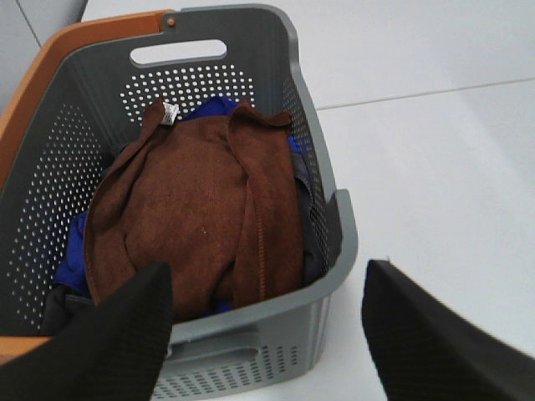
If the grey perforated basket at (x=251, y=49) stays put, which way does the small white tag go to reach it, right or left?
right
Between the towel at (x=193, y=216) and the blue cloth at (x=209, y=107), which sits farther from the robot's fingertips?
the blue cloth
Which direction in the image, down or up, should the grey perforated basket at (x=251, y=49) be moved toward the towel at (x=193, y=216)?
down
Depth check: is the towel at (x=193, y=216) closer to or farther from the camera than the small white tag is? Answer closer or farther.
closer
